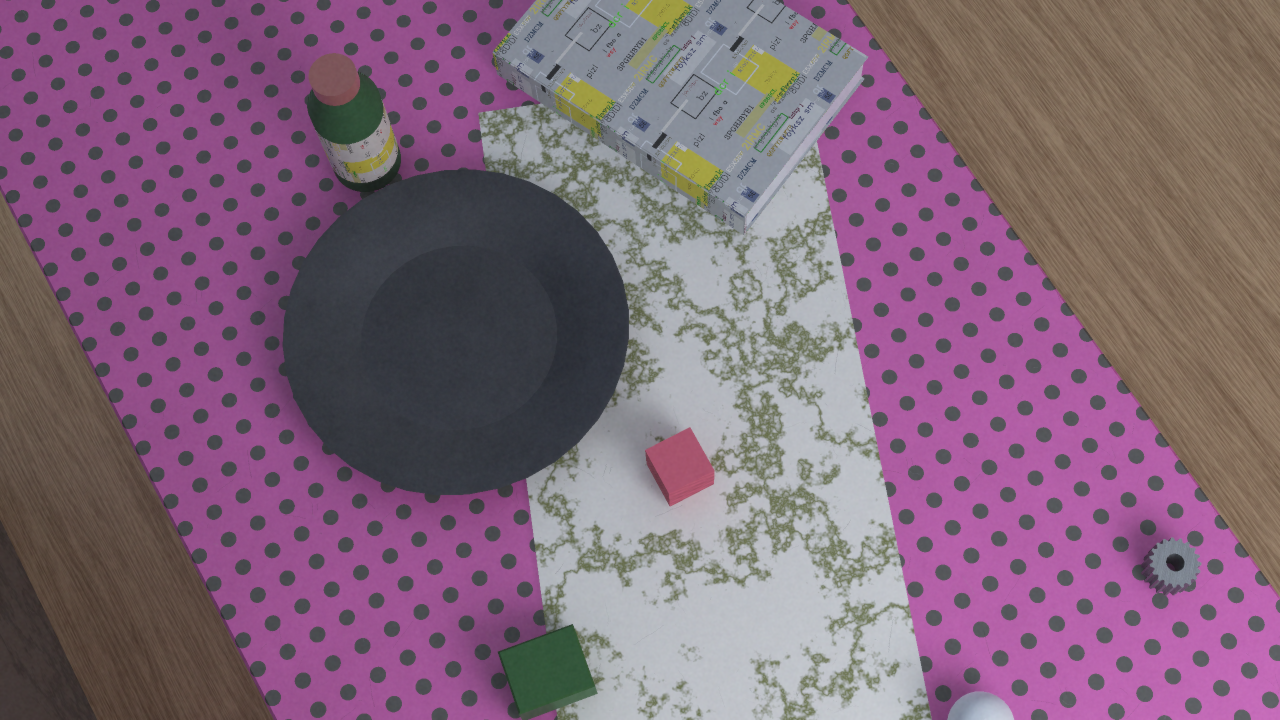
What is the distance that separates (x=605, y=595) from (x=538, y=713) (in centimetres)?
8.5

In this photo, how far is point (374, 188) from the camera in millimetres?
1248

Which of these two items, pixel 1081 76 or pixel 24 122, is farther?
pixel 1081 76

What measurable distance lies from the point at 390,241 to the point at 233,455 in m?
0.175

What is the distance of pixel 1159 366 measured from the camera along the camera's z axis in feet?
6.310

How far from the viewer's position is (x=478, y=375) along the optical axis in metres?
1.199

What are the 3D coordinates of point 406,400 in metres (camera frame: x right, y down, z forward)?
(-0.152, 0.026, 1.195)

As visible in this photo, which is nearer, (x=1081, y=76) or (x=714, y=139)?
(x=714, y=139)

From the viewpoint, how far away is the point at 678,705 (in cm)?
112.7

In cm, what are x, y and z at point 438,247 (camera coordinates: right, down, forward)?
(-13.5, -7.5, 123.0)

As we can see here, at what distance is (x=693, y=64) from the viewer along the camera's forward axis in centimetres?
123.8

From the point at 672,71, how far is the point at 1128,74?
3.156 feet

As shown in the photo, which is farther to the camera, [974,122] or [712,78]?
[974,122]

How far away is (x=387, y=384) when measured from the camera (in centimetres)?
119.9

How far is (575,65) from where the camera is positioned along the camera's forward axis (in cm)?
124.1

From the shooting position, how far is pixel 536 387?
1.195 m

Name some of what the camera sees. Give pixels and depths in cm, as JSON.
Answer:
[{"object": "gear", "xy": [1177, 559], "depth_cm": 113.4}, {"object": "book", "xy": [688, 88], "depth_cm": 123.2}]

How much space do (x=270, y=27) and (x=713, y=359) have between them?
15.70 inches
